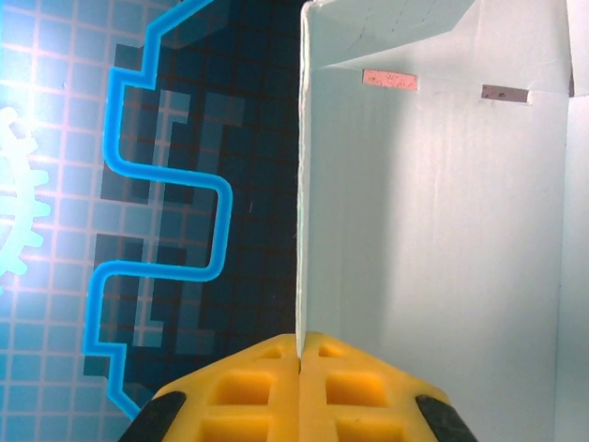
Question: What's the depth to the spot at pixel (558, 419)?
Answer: Approx. 14.1 centimeters

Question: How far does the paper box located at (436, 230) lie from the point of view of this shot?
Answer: Approx. 12.6 centimeters

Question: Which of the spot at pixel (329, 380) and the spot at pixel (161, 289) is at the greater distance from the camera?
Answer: The spot at pixel (161, 289)

